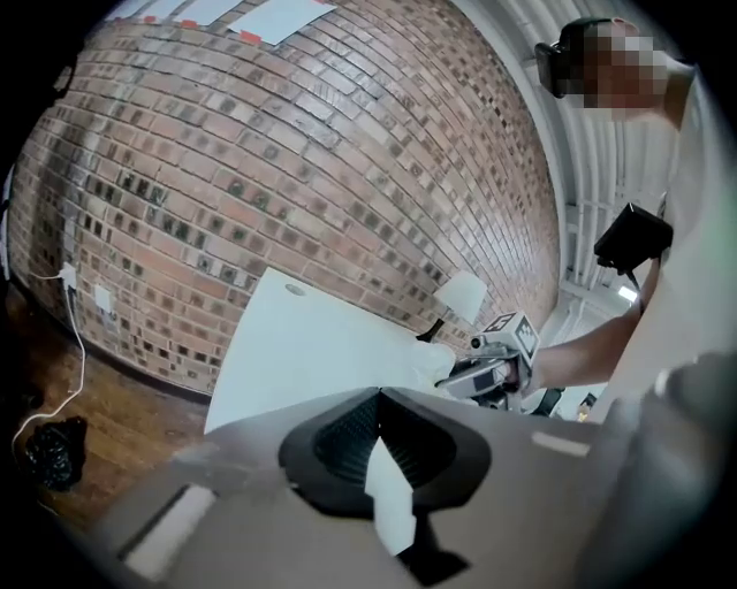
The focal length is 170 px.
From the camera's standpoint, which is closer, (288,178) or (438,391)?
(438,391)

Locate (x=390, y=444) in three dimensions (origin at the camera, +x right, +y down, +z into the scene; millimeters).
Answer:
(11, 92, 91)

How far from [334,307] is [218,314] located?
1.330 ft

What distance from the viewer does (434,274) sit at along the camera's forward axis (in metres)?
0.767

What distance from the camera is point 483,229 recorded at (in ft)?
2.534

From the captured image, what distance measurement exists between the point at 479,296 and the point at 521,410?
0.547 metres

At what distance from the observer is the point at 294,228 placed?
1.538 feet

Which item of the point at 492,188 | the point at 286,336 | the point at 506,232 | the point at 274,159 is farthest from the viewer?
the point at 506,232

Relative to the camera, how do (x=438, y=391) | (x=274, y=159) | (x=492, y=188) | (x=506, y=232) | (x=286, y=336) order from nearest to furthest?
(x=438, y=391) < (x=286, y=336) < (x=274, y=159) < (x=492, y=188) < (x=506, y=232)

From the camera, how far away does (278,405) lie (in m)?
0.156

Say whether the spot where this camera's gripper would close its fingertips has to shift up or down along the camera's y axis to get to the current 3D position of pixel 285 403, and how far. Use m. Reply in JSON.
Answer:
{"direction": "down", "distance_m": 0.062}

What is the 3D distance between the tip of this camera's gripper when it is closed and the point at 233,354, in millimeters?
188

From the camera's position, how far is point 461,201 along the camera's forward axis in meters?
0.651

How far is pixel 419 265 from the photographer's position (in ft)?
2.335

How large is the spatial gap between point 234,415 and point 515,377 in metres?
0.326

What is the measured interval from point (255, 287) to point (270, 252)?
122mm

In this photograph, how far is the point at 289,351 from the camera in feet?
0.796

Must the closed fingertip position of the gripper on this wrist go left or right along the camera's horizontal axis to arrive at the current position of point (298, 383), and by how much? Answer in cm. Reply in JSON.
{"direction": "left", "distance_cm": 10.5}

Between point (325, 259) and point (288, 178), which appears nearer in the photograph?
point (288, 178)

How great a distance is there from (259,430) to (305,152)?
59.0cm

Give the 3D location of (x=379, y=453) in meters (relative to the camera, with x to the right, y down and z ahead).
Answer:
(0.006, 0.184, 0.167)

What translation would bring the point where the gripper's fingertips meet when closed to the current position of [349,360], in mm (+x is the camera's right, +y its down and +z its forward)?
(-55, 63, 210)

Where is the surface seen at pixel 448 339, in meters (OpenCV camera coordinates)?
(0.480, 0.262, 1.062)

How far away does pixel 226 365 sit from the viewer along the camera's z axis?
0.153 metres

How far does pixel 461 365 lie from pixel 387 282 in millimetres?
475

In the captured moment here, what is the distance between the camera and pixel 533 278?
131.0 centimetres

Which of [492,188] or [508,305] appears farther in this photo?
[508,305]
